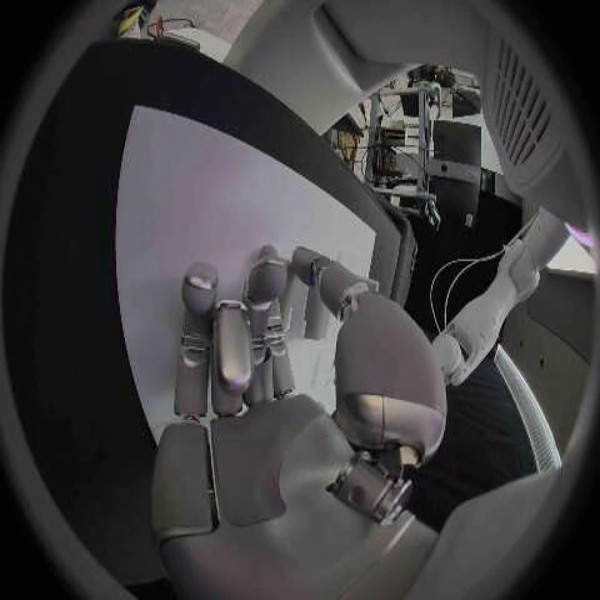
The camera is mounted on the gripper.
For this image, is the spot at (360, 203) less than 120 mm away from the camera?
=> No.
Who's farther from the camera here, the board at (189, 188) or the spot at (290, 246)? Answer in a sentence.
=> Of the board at (189, 188) and the spot at (290, 246), the more distant from the viewpoint is the spot at (290, 246).
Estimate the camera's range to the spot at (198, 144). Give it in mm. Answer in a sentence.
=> The camera sees the spot at (198, 144) at a depth of 76 mm.
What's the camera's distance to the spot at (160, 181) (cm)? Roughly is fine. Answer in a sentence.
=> Relative to the camera, the spot at (160, 181) sits at a depth of 7 cm.
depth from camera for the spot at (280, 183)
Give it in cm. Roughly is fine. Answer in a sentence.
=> Seen from the camera, the spot at (280, 183) lies at a depth of 13 cm.
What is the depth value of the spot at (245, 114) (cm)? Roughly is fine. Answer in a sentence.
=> In this image, the depth of the spot at (245, 114) is roughly 9 cm.
